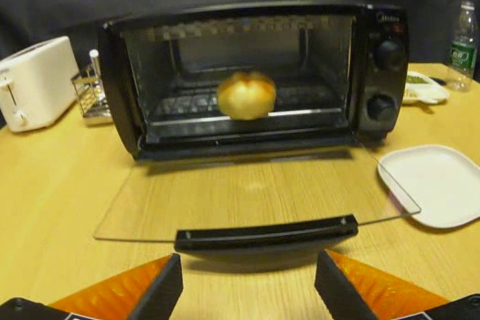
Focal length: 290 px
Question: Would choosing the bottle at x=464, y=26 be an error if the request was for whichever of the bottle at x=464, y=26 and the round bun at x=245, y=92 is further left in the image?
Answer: yes

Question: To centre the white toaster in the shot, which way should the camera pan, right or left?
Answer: left

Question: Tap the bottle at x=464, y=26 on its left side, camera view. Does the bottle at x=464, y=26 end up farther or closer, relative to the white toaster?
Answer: farther

